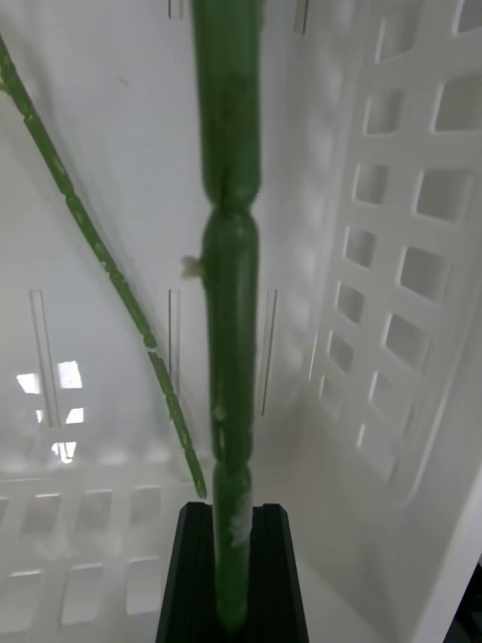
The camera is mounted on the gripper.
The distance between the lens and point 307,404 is 22.0 centimeters.
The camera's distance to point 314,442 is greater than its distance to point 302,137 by 5.1 centimeters.
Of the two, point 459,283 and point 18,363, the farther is point 18,363.
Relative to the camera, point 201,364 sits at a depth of 19.9 centimeters.
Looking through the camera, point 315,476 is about 21.4 centimeters away.
